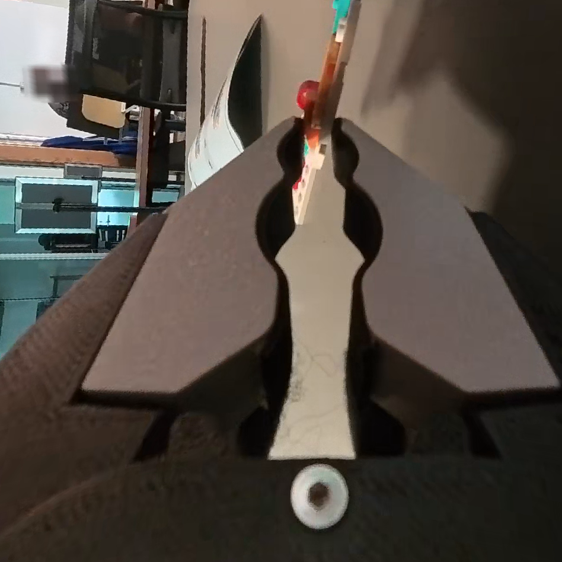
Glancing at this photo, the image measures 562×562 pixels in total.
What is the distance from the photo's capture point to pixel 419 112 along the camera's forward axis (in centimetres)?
14.0

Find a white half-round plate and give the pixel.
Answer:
(234, 115)

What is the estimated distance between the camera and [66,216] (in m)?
2.117

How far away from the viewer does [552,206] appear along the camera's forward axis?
0.317 feet

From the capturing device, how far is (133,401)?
0.231ft

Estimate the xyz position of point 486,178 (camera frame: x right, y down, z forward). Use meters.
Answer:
(0.053, -0.026, 0.115)

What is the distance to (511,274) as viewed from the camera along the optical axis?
81mm

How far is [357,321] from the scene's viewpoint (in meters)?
0.083

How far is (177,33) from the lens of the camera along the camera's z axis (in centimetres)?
206.3

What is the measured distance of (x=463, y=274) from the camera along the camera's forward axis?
0.268 ft

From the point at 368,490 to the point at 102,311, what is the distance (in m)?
0.048

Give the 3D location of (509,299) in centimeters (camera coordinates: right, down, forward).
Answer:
(3.7, 0.2, 7.7)
